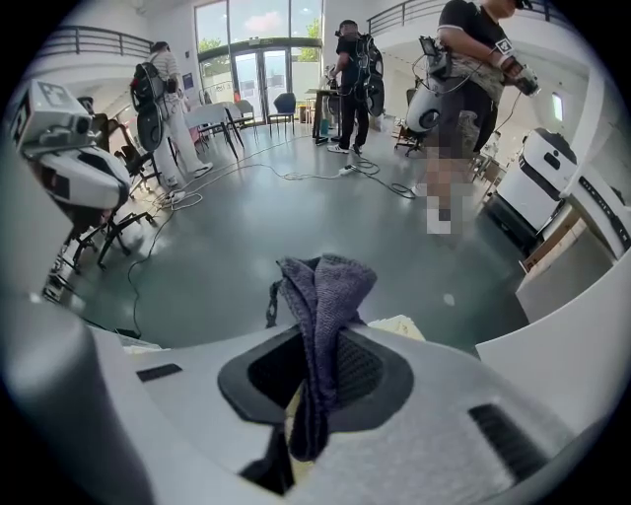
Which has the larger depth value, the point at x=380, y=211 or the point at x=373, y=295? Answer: The point at x=380, y=211.
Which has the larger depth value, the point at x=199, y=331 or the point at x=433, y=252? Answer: The point at x=433, y=252.
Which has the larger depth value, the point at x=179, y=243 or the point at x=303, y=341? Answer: The point at x=179, y=243.
